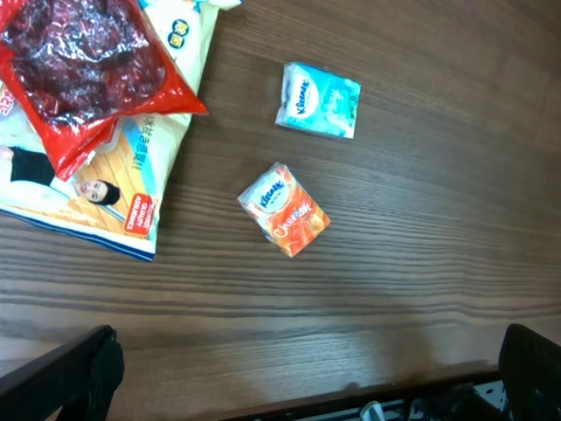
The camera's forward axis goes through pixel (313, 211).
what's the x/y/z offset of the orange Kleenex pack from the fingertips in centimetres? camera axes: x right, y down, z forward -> -3.0, -4.4, 23.4
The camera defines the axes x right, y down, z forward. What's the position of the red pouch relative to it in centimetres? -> -14.0, -9.3, 22.2
